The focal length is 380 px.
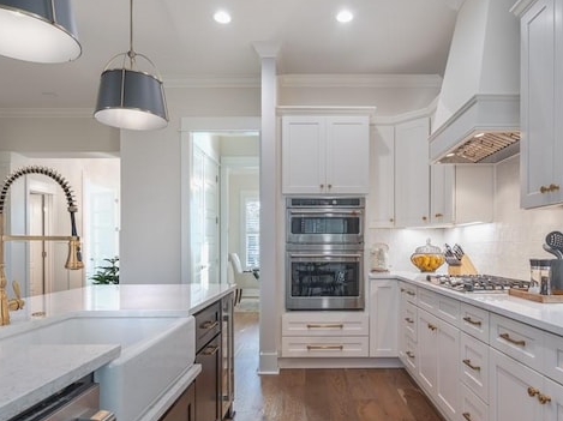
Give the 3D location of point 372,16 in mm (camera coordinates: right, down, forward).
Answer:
(719, -1529, 3031)

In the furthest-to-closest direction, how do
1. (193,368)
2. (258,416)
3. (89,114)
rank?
(89,114) > (258,416) > (193,368)

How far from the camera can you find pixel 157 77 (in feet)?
7.98

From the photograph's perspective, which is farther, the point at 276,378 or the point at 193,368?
the point at 276,378

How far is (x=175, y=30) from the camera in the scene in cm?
325

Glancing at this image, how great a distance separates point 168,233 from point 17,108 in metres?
2.88

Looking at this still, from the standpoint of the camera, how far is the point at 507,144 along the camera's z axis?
2558mm

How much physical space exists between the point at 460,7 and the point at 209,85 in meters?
2.49

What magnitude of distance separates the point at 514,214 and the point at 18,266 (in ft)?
19.4

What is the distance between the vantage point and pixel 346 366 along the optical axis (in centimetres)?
358

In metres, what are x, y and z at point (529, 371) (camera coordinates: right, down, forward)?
(0.99, 0.64, 1.49)

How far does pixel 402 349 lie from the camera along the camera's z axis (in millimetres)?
3440

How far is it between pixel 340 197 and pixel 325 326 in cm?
124

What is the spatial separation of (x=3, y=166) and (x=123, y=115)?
375 centimetres

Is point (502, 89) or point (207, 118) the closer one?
point (502, 89)

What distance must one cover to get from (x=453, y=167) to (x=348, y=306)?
5.12 ft

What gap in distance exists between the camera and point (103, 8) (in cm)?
296

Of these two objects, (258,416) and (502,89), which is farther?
(258,416)

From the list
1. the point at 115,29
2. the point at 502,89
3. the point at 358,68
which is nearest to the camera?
the point at 502,89

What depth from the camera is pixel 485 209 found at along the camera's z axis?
313 centimetres

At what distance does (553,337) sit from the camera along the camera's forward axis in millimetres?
1355

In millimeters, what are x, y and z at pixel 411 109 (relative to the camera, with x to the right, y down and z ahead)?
(1395, -1080, 4102)

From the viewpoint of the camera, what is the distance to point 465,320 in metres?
2.11
